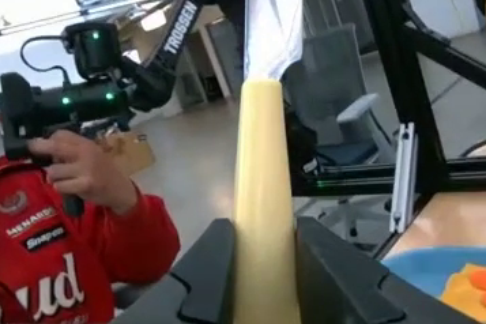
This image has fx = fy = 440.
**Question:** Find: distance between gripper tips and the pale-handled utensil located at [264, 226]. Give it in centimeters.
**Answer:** 1.0 cm.

